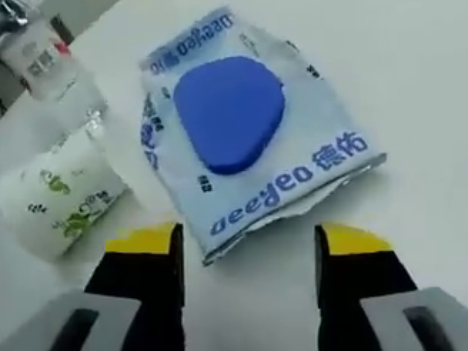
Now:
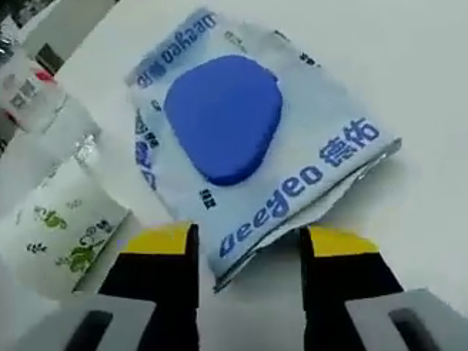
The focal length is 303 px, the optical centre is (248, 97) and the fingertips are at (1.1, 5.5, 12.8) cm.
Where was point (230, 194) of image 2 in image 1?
[226, 182]
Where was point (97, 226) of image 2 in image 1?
[97, 195]
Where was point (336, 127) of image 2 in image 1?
[330, 135]
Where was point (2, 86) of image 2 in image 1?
[21, 52]
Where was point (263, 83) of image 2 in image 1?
[269, 86]
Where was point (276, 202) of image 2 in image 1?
[268, 194]
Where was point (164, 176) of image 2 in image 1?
[166, 158]
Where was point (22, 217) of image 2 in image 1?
[25, 178]
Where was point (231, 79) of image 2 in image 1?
[239, 78]
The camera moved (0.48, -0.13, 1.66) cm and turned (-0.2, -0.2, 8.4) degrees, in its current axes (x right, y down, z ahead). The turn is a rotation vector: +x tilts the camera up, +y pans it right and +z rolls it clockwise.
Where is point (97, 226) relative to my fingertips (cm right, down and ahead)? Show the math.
In image 1: (97, 195)
Lens distortion: too large to triangulate
Depth by eye ≈ 15.3 cm
Right of the camera ≈ -9.0 cm
Down from the camera ≈ 7.7 cm
From the fingertips = (right, down, depth) − fingertips = (-9.0, 7.7, 15.3) − (1.1, 5.5, 12.8) = (-10.1, 2.2, 2.5) cm
Is that point where the fingertips would close? no
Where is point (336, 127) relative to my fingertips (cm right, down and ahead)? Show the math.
In image 1: (330, 135)
Lens distortion: small
With the camera's turn undone = (330, 135) rotated by (0.2, 0.2, -8.4) degrees = (336, 121)
Shift in y = 121 − 127 = -6 px, too small to triangulate
Depth by eye ≈ 14.3 cm
Right of the camera ≈ 4.3 cm
Down from the camera ≈ 1.5 cm
From the fingertips = (right, down, depth) − fingertips = (4.3, 1.5, 14.3) − (1.1, 5.5, 12.8) = (3.2, -4.0, 1.5) cm
Is that point where the fingertips would close? no
